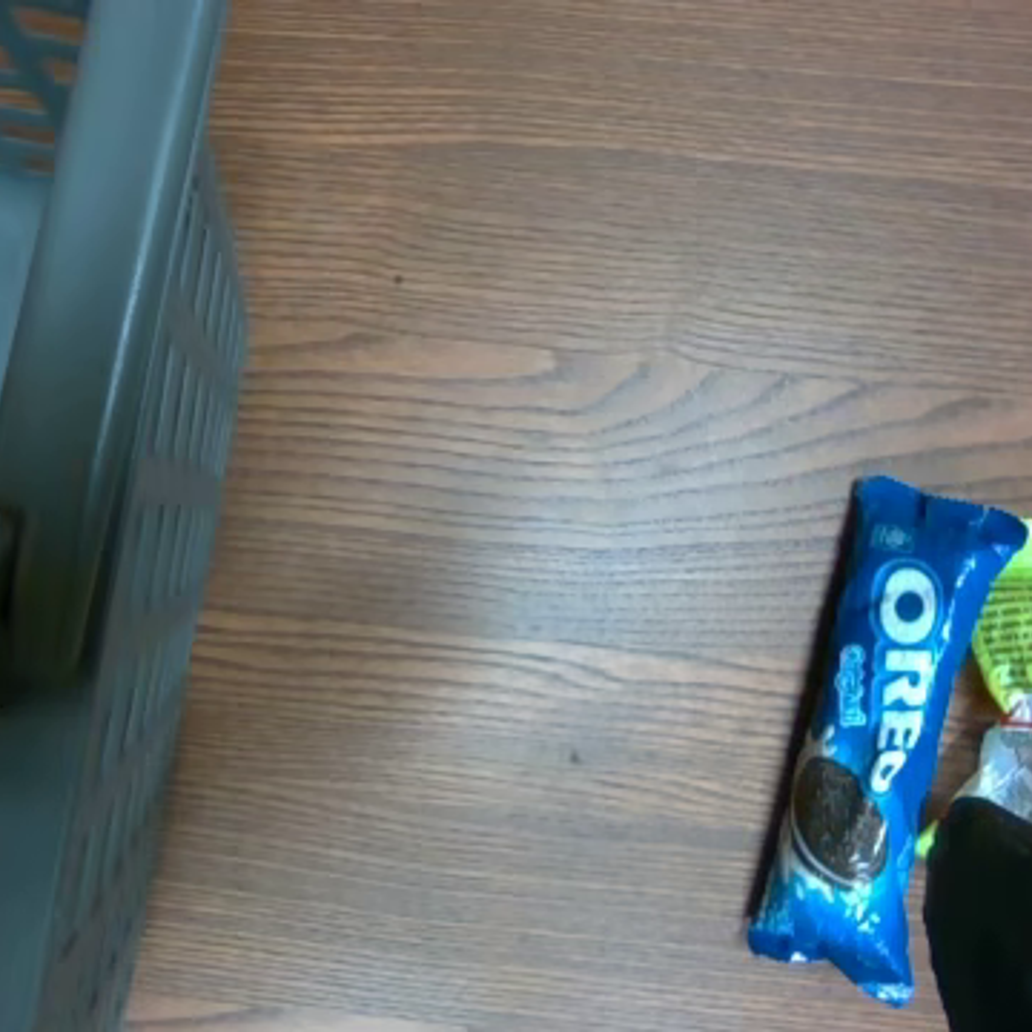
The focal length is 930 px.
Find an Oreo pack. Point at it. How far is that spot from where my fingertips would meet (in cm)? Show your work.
Where the fingertips would meet: pixel (416, 848), depth ≈ 9.5 cm
Oreo pack: pixel (933, 543), depth ≈ 36.4 cm
Forward = object depth - fingertip depth = 36.4 - 9.5 = 26.9 cm
Right of the fingertips ≈ 20.0 cm
Down from the fingertips ≈ -2.4 cm
Straight-line distance = √(forward² + right² + down²) = √(26.9² + 20.0² + (-2.4)²) = 33.6 cm
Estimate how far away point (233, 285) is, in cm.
33.6
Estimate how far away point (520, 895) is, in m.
0.387
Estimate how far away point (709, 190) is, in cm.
39.7
